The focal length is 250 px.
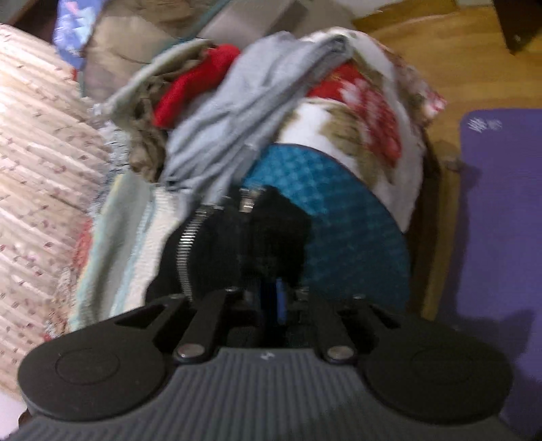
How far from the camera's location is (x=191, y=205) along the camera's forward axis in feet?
0.82

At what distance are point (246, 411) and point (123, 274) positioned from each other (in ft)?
2.14

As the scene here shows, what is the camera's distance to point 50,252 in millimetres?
1027

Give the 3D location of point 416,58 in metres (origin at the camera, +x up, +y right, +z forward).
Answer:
(0.621, 0.586, 0.731)

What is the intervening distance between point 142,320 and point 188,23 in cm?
67.6

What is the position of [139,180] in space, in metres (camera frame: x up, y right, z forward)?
(0.104, -0.370, 0.662)

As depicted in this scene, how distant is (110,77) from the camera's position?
777mm

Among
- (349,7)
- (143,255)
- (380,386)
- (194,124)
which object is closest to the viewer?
(380,386)

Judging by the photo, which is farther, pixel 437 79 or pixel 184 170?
pixel 437 79

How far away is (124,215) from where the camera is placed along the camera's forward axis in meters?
0.64

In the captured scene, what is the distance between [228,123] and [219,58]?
0.630 ft

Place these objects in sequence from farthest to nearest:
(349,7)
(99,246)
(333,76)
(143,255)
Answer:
(349,7)
(99,246)
(143,255)
(333,76)

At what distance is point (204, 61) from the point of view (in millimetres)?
343

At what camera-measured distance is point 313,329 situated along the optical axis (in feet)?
0.22

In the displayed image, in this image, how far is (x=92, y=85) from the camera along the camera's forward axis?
2.847 feet

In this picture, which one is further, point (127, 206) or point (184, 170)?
point (127, 206)

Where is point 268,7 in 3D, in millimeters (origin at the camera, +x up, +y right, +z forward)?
(444, 0, 406)

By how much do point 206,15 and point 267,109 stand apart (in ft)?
1.72

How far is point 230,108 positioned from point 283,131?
9.2 centimetres

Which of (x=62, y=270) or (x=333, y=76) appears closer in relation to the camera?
(x=333, y=76)

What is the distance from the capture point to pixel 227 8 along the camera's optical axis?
1.200 feet

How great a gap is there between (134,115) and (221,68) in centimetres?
15.9

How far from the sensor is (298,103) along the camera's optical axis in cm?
21.5
